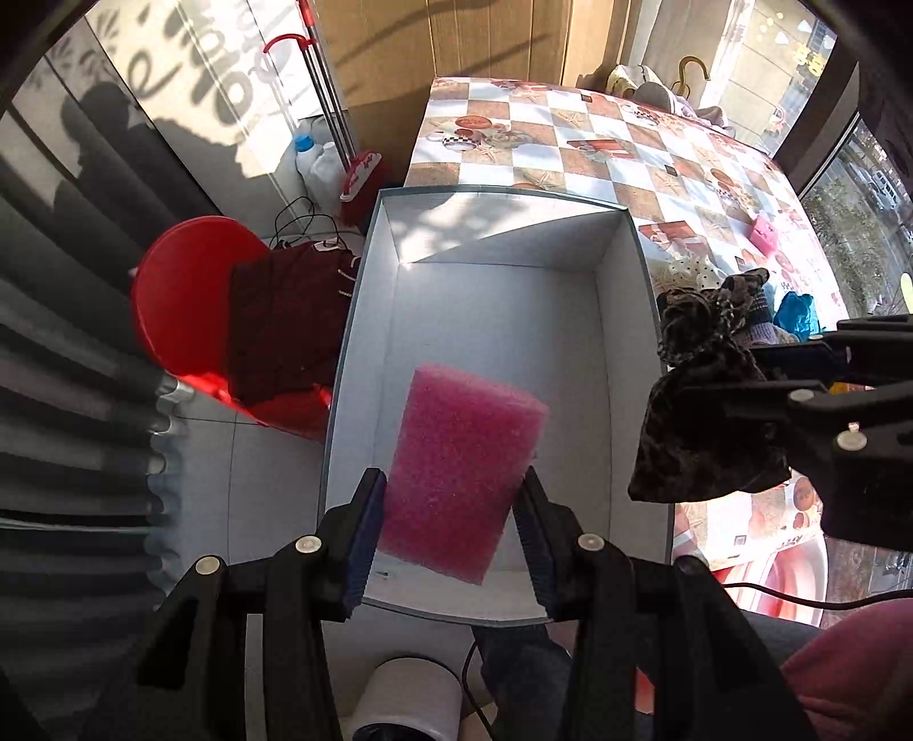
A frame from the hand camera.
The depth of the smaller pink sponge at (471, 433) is 10.6 cm.
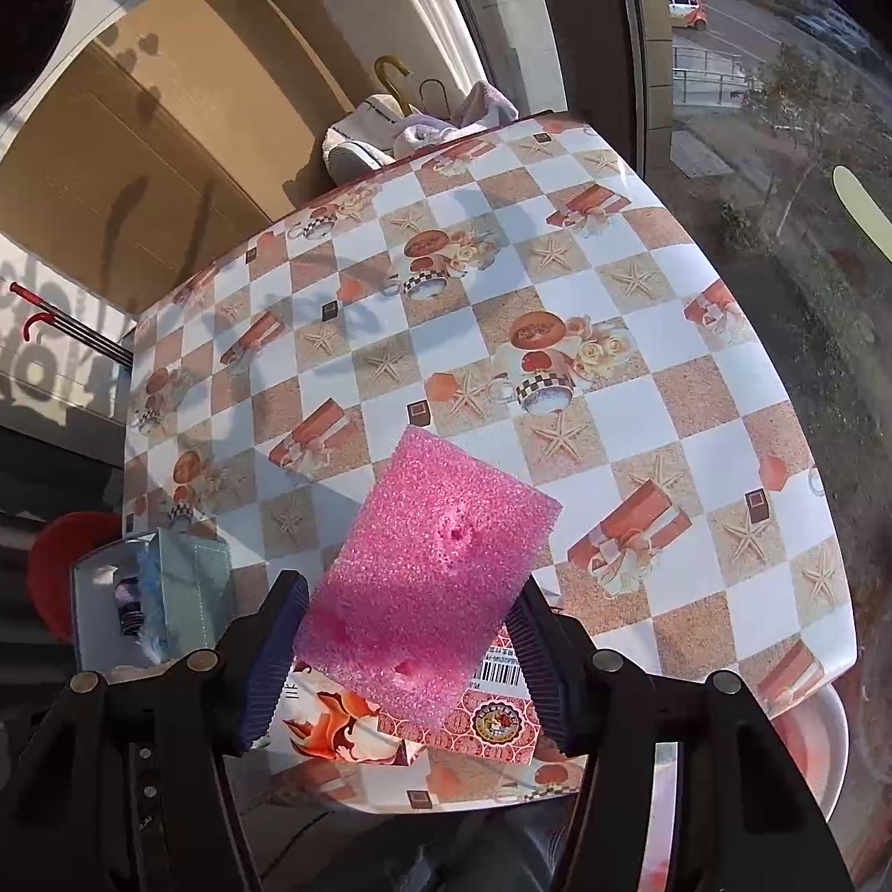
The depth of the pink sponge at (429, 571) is 10.8 cm.
